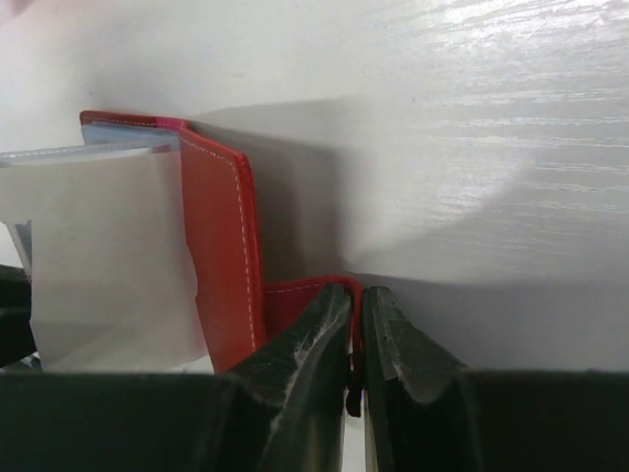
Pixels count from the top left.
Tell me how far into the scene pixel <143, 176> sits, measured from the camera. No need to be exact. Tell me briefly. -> About 7 inches.
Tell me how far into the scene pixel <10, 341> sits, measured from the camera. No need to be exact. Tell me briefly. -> About 8 inches.
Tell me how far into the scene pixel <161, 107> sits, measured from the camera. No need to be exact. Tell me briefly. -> About 8 inches.
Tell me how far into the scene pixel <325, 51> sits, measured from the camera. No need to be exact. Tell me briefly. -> About 5 inches.
